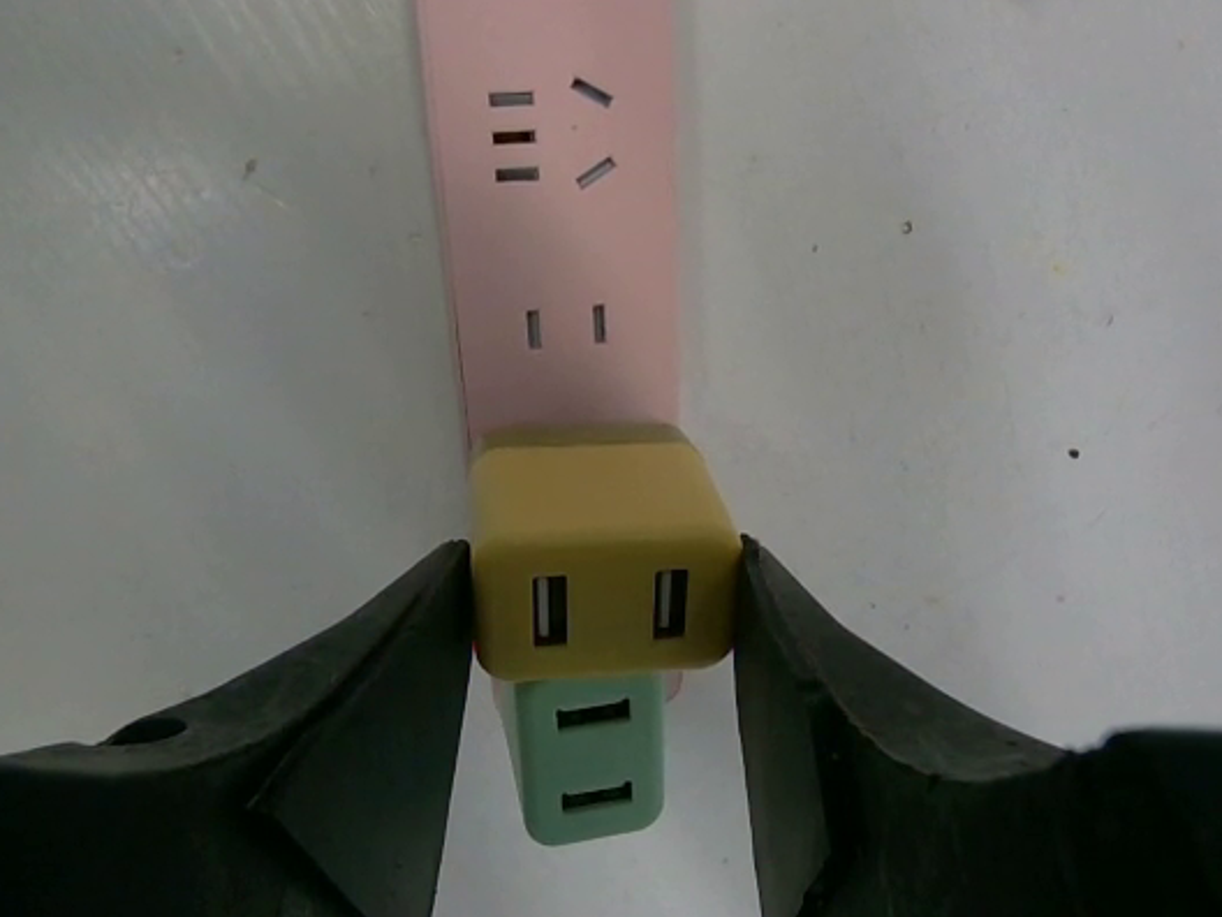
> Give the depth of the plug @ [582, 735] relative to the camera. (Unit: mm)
Around 154 mm.
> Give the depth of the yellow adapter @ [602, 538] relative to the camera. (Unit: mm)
Around 132 mm.
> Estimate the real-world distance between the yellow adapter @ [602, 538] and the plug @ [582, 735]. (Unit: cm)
My estimate is 4.2 cm.
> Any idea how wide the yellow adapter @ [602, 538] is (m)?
The yellow adapter @ [602, 538]: about 0.039 m.
